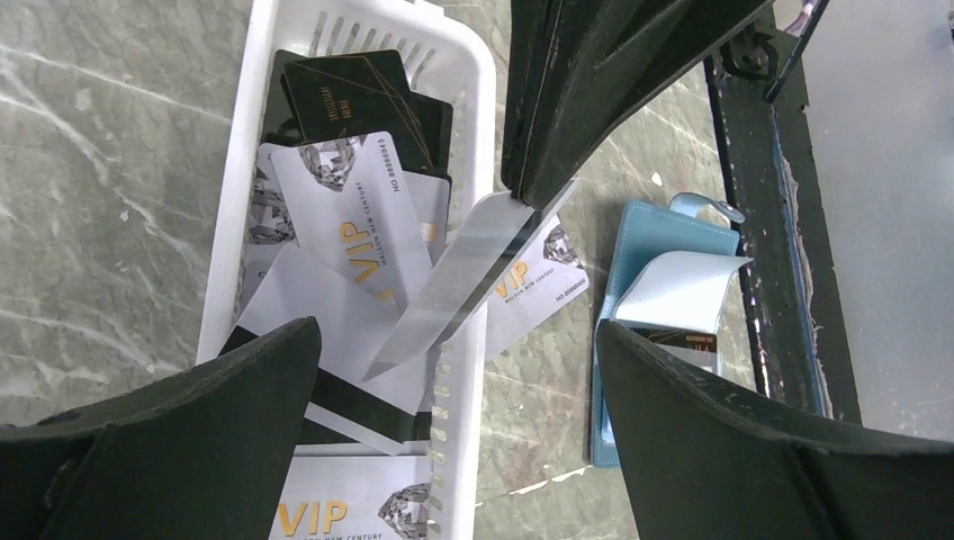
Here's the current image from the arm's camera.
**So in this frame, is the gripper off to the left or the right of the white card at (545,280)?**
left

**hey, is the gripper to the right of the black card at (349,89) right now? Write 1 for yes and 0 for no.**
1

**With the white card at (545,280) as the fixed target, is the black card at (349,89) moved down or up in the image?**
down

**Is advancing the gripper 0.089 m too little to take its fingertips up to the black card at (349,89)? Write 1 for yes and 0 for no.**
1

